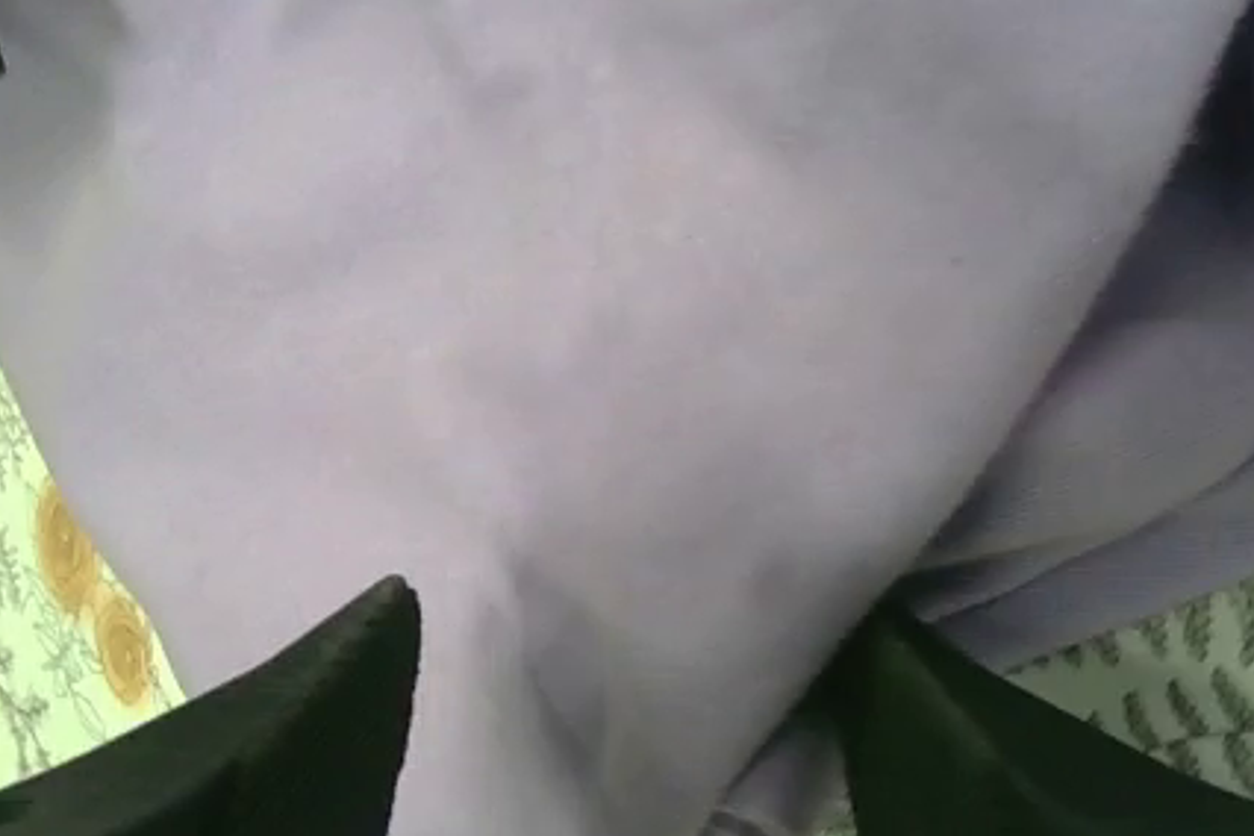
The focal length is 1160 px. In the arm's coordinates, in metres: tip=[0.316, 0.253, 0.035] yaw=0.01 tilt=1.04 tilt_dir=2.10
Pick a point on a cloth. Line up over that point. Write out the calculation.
Cloth: at (663, 189)
Spot straight below the gripper: (623, 600)
Offset right in the picture ~ 0.009 m
Offset up in the picture ~ 0.052 m
Picture right, in the arm's axes = (cos(yaw), sin(yaw)) = (cos(0.01), sin(0.01)) = (1.000, 0.010)
Picture up, in the arm's axes = (-sin(yaw), cos(yaw)) = (-0.010, 1.000)
Move = offset right * picture right + offset up * picture up = 0.009 * (1.000, 0.010) + 0.052 * (-0.010, 1.000) = (0.008, 0.052) m
New position = tip + move = (0.316, 0.253) + (0.008, 0.052) = (0.324, 0.305) m
Distance to move = sqrt(0.008**2 + 0.052**2) = 0.053 m
Lined up before the move (within 0.02 m)? 0.053 >= 0.02, so no
